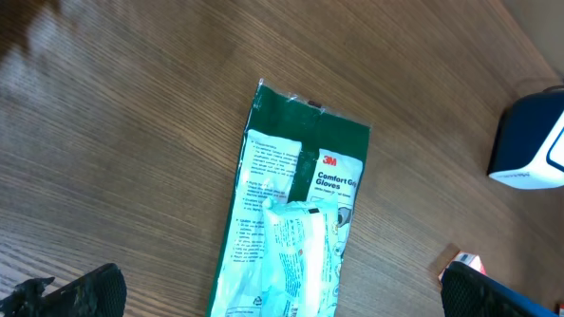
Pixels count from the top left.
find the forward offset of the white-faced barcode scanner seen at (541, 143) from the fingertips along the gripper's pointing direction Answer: 263 millimetres
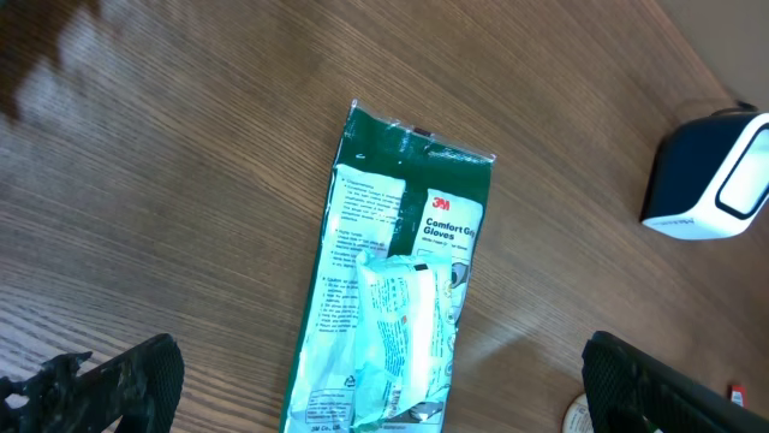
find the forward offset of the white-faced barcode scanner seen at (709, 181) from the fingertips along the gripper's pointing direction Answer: 264 millimetres
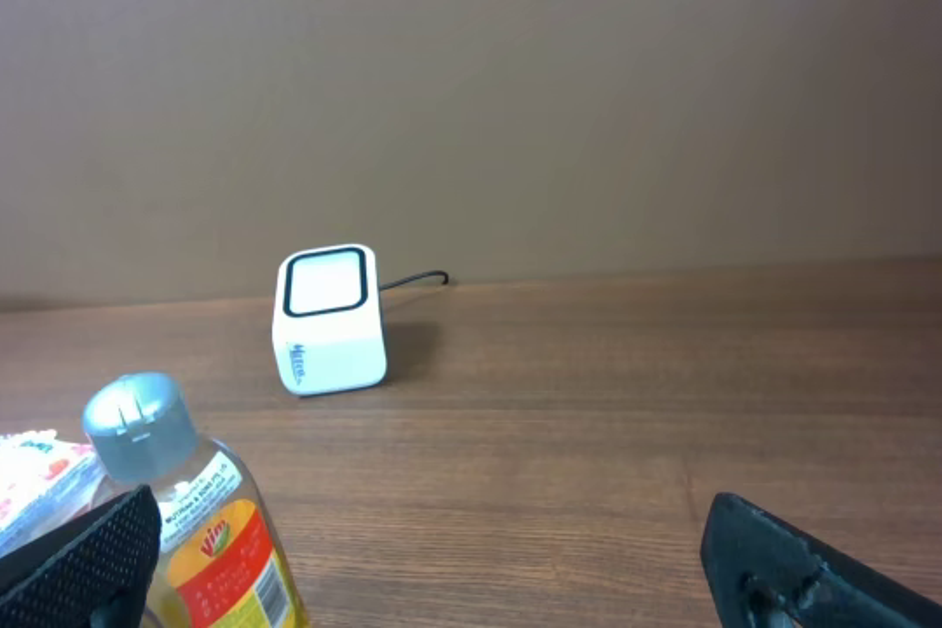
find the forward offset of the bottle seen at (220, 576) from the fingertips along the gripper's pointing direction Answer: 70 millimetres
